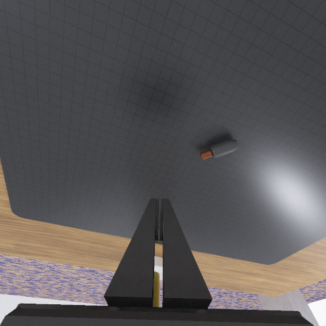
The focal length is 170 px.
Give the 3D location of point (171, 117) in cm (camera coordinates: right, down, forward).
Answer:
(1.0, -4.8, 18.3)

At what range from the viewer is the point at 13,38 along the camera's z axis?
137 mm

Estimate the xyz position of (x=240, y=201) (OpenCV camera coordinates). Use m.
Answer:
(0.122, 0.061, 0.272)

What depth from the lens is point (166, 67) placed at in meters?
0.154

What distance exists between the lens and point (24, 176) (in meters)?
0.230

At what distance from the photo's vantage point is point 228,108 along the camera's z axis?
0.585 feet

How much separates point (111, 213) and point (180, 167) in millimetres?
145

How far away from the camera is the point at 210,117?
0.184 m

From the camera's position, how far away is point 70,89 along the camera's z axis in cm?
16.3

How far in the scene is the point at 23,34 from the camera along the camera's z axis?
0.136 metres

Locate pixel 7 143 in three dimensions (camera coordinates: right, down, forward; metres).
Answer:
(-0.181, -0.023, 0.198)

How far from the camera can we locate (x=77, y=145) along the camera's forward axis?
0.661 ft

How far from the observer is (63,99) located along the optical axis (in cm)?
16.8

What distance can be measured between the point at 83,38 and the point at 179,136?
124 mm

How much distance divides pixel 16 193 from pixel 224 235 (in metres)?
0.356

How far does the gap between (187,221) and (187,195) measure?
0.069 meters
